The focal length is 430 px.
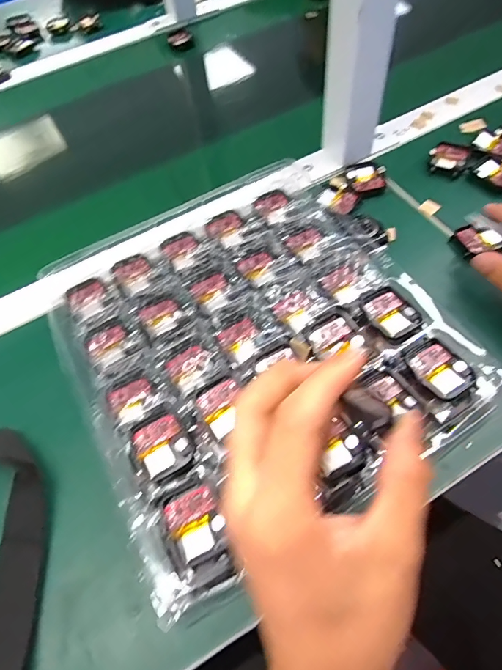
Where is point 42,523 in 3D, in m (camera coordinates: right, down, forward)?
(-0.145, 0.130, 0.303)

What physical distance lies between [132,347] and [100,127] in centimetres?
76.8

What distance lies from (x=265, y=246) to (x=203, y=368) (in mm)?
130

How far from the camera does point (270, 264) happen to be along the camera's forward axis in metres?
0.379

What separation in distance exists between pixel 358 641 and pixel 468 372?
19.8 cm

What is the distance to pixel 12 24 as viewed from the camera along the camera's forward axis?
724 millimetres

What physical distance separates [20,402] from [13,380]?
0.85 inches

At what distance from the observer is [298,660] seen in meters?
0.178

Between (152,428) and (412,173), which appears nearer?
(152,428)

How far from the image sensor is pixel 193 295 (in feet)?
1.193

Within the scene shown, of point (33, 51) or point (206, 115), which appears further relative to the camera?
point (206, 115)

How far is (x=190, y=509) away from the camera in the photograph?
0.885ft

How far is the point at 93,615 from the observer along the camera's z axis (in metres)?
0.282

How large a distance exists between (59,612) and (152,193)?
913 mm

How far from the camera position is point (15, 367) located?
1.312 ft

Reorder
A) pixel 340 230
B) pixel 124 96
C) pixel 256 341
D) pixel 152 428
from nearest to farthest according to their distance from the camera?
pixel 152 428 < pixel 256 341 < pixel 340 230 < pixel 124 96

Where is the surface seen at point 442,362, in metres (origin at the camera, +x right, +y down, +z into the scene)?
(0.138, 0.019, 0.310)

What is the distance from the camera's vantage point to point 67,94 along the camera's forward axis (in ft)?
2.591

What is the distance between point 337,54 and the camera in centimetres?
37.7

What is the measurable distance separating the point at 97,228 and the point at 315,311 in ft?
2.880

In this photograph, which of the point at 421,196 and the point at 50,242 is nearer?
the point at 421,196

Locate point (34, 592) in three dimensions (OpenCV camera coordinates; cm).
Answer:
(-14.0, 16.6, 28.4)

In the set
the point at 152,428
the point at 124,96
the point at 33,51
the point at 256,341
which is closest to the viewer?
the point at 152,428
